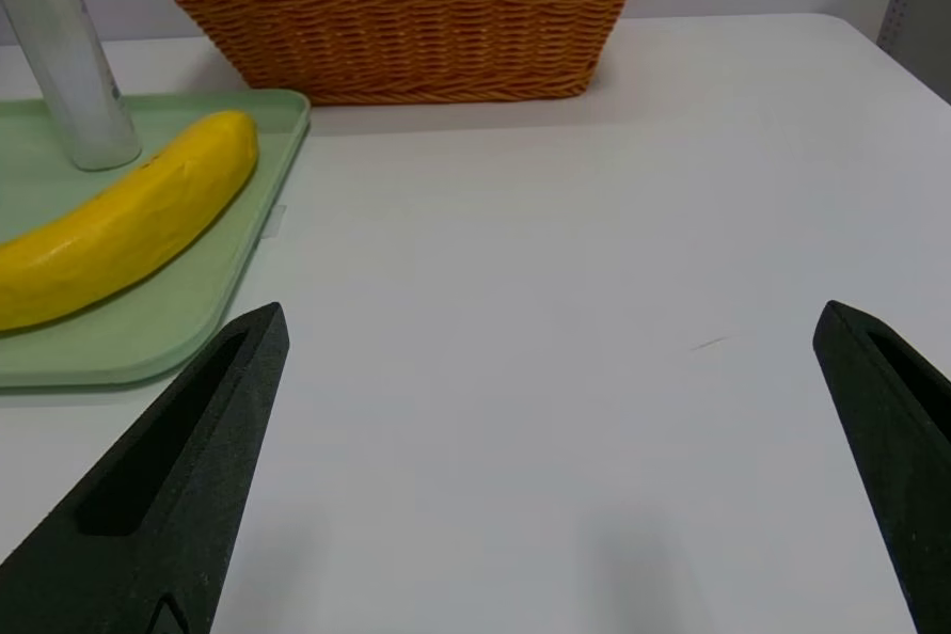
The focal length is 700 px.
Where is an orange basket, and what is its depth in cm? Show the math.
Pixel: (403, 31)
Opposite edges: (207, 35), (608, 35)
Size in the image = 608 - 207 = 401 px
Real size: about 23.9 cm
Distance = focal length * real size / size in the image = 700 * 23.9 / 401 = 41.7 cm
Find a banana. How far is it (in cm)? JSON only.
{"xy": [79, 238], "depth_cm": 28.0}
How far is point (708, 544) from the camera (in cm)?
20.7
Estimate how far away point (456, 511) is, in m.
0.218
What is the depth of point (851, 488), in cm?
21.9
